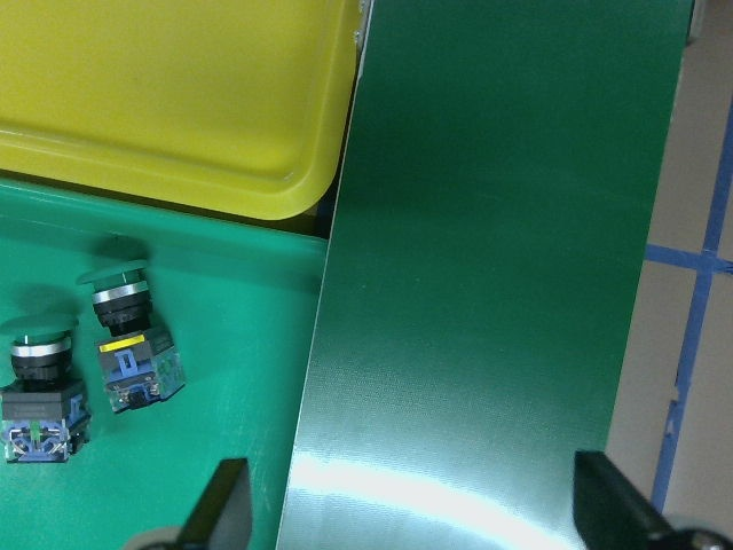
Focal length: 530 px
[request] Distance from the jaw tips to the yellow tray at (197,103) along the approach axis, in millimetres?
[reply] 165 millimetres
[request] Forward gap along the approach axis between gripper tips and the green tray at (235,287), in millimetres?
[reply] 159 millimetres
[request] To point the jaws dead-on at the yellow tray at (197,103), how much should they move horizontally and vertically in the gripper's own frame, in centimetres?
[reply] 11.2 centimetres left; 14.0 centimetres up
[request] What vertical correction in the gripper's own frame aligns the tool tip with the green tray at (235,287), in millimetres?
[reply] 33 millimetres up
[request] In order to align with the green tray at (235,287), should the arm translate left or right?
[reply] left
